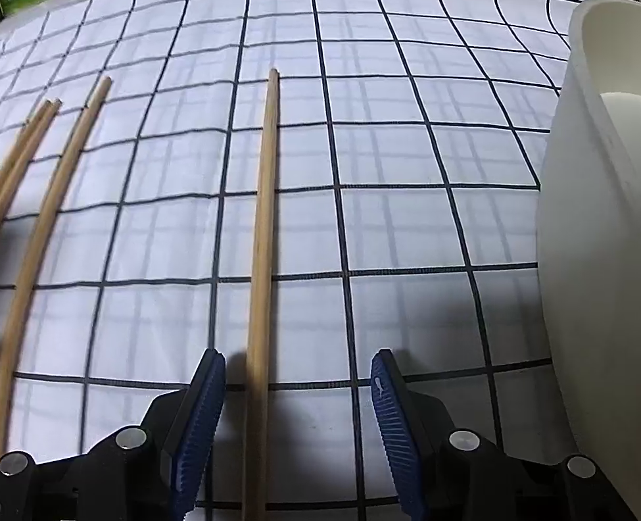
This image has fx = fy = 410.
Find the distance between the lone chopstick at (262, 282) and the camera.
14.2 cm
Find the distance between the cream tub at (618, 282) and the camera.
7.2 cm
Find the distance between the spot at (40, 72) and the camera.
22.5 cm
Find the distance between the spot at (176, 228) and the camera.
15.4 cm
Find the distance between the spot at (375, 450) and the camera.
11.5 cm
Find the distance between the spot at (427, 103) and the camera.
19.0 cm
